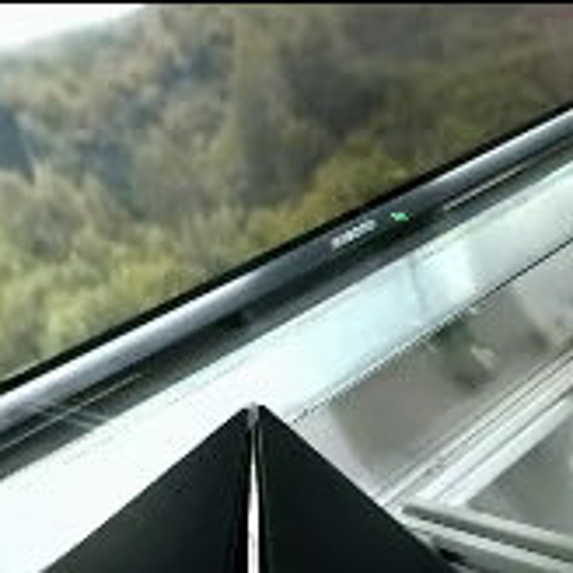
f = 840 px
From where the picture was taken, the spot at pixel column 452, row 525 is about 0.343 m away.
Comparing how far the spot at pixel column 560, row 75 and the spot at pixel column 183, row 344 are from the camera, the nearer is the spot at pixel column 183, row 344.
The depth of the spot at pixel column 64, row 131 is 0.323 m.
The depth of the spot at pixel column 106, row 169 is 0.333 m.
